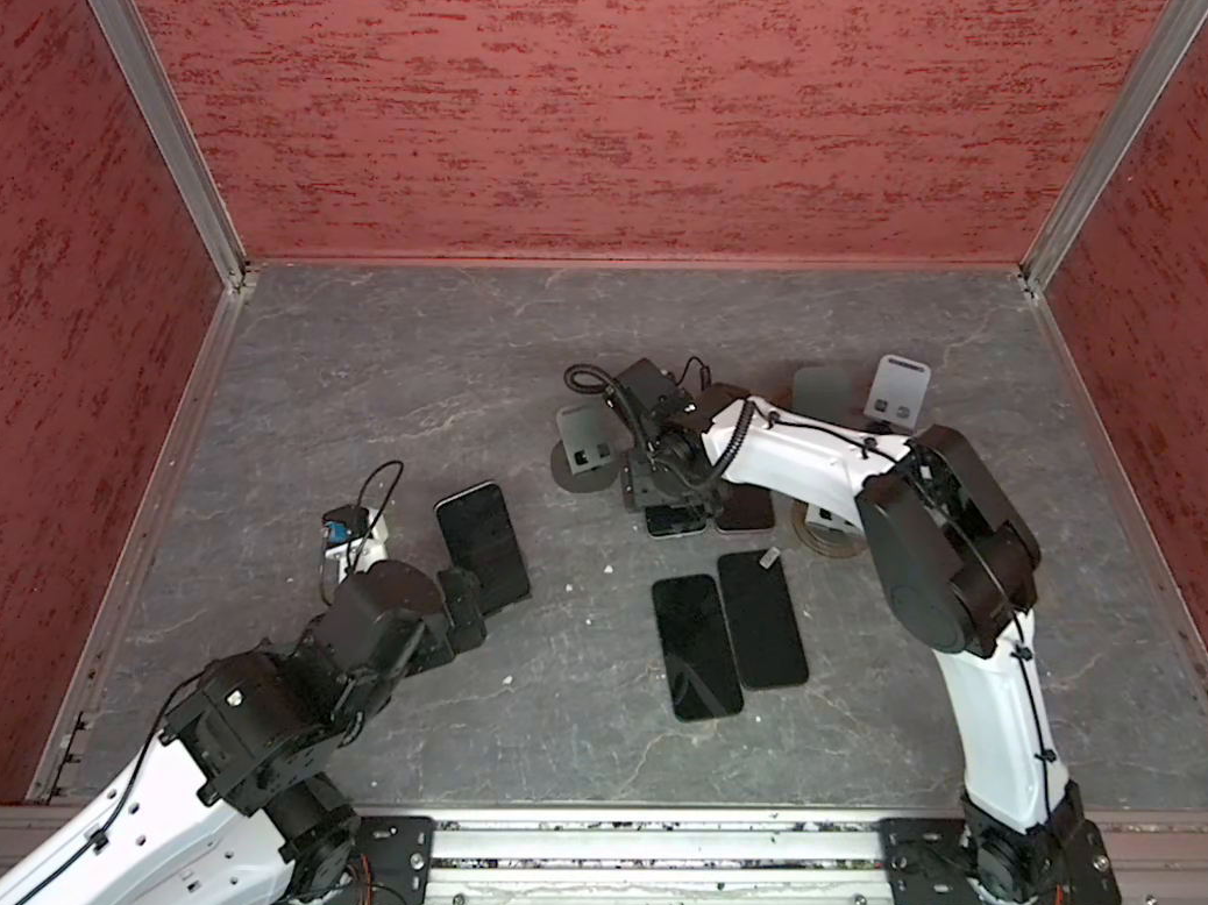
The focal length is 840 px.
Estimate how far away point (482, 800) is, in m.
0.796
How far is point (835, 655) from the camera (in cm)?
88.1
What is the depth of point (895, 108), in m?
1.056
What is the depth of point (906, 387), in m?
0.997
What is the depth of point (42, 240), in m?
0.851
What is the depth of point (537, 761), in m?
0.815
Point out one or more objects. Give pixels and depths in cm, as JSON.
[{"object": "black phone", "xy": [762, 611], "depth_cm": 90.3}]
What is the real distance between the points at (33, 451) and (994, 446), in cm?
107.4
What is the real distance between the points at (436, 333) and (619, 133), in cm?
36.4
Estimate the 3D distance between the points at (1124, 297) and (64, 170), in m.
1.256
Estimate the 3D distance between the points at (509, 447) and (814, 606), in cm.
39.9
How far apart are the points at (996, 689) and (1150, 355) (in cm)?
63.6
